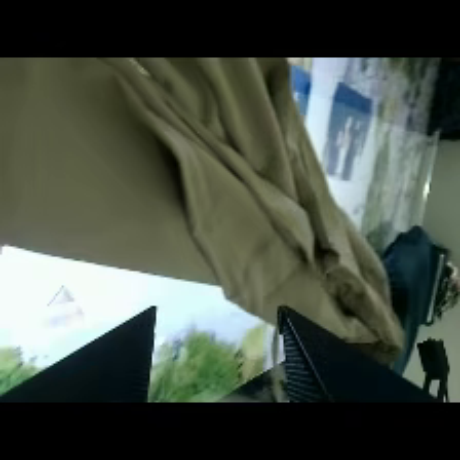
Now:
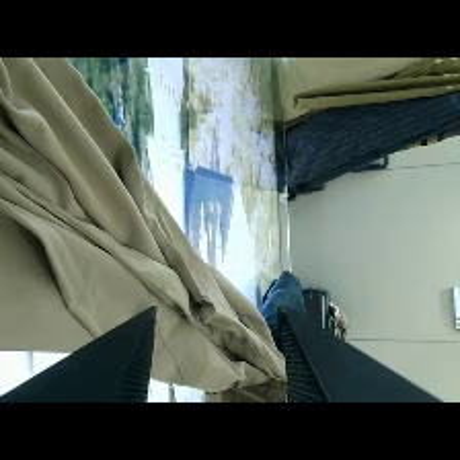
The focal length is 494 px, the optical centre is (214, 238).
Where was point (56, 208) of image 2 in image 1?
[198, 124]
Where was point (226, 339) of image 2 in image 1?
[342, 291]
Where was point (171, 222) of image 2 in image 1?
[312, 157]
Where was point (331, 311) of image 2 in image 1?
[448, 271]
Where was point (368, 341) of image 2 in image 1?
out of view
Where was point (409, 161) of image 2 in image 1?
out of view
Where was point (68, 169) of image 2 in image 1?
[218, 83]
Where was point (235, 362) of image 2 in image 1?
[346, 317]
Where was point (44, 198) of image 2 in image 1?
[187, 111]
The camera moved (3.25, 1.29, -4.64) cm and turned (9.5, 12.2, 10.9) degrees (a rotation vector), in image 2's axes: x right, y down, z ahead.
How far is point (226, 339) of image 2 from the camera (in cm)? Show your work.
In image 1: (342, 291)
Lens distortion: small
Corrected for the turn = (342, 291) rotated by (-9.5, -12.2, -10.9) degrees = (252, 357)
Disparity in x = 252 - 226 = 26 px
Pixels from centre = 252 - 214 = 38 px
Depth = (focal length * move right - pixels from centre * move ahead) / disparity = (494 * 3.25 - 38 * (-4.64)) / 26 = (1605.5 - (-176.32)) / 26 = 1781.82 / 26 = 68.5 cm
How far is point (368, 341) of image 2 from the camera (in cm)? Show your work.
In image 1: out of view, so can't triangulate
Estimated depth: about 241.3 cm
